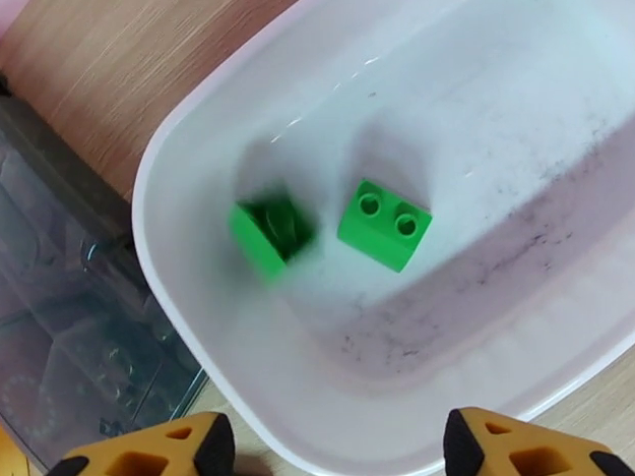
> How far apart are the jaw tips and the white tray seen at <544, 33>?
7.4 in
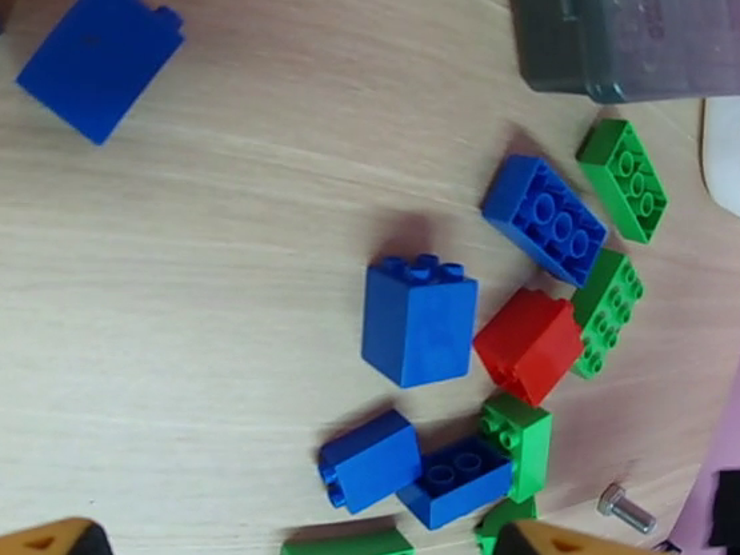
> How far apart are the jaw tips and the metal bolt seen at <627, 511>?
14.0 in
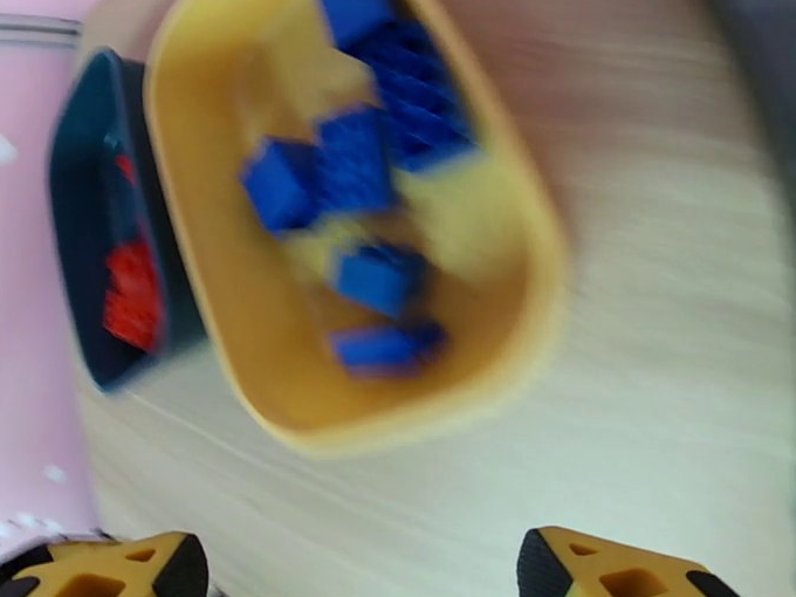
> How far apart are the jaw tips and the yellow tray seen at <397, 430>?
3.3 in
